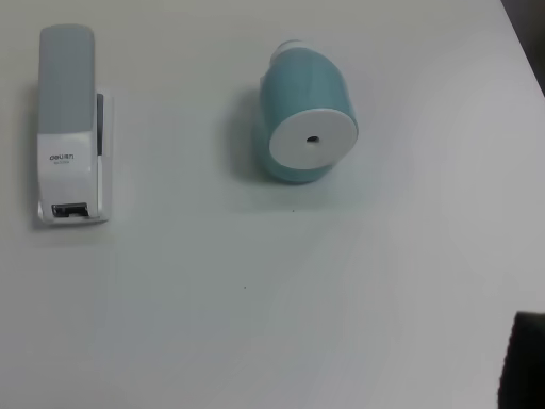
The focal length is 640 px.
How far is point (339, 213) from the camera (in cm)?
46.1
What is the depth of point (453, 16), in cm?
59.1
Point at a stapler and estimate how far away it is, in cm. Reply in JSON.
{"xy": [75, 111], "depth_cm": 43.0}
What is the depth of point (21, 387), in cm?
38.3
